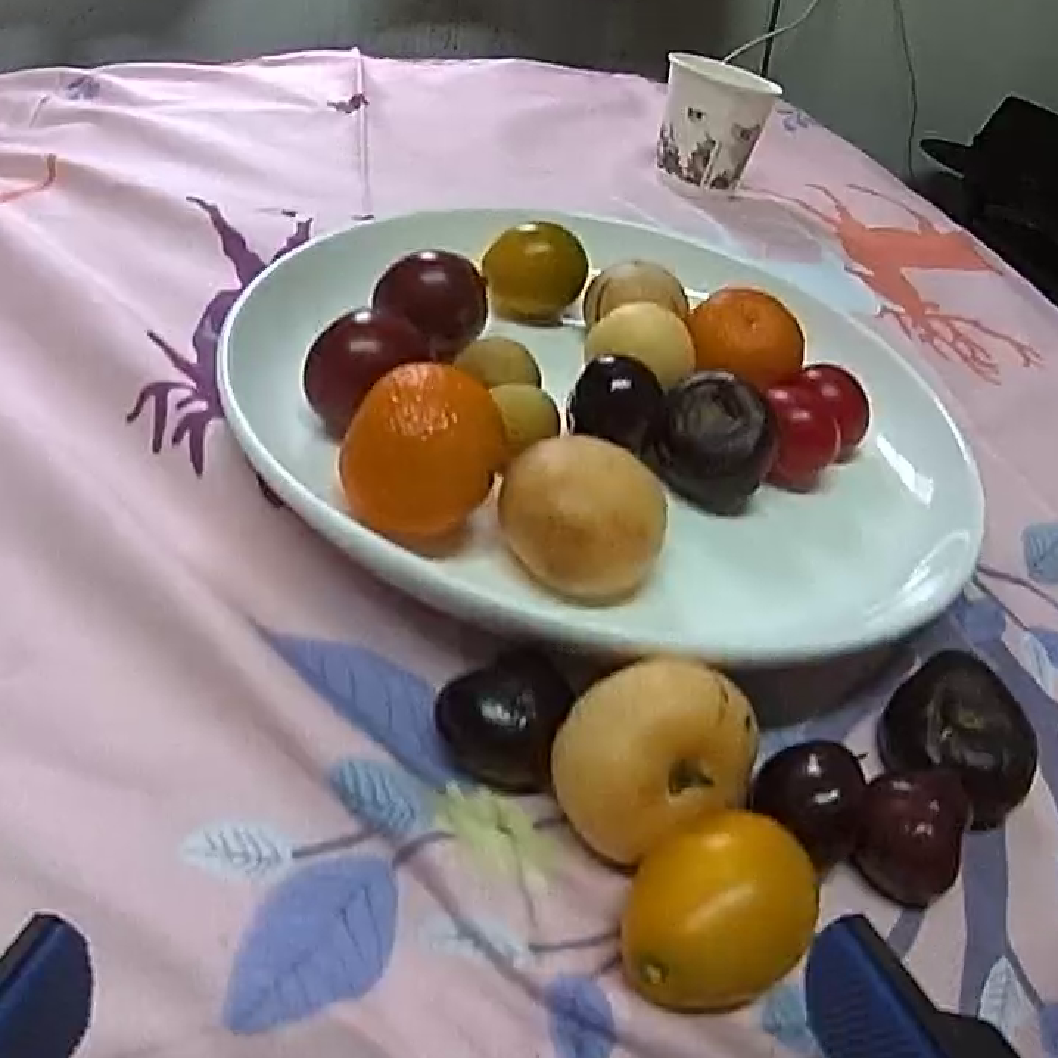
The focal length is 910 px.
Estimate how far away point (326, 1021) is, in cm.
16.6
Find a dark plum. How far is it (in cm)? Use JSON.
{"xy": [719, 441], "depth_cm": 26.2}
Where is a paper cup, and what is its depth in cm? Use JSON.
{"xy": [719, 121], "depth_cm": 44.5}
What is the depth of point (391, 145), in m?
0.492
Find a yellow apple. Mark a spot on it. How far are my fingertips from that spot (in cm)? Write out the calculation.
Where the fingertips would meet: pixel (442, 900), depth ≈ 13.1 cm
Yellow apple: pixel (653, 755), depth ≈ 18.1 cm
Ahead = object depth − fingertip depth = 18.1 − 13.1 = 5.0 cm
Right of the fingertips ≈ 4.3 cm
Down from the fingertips ≈ -1.6 cm
Distance = √(ahead² + right² + down²) = √(5.0² + 4.3² + (-1.6)²) = 6.8 cm
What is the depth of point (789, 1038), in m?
0.170
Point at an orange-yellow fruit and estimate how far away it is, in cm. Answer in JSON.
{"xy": [719, 909], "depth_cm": 16.0}
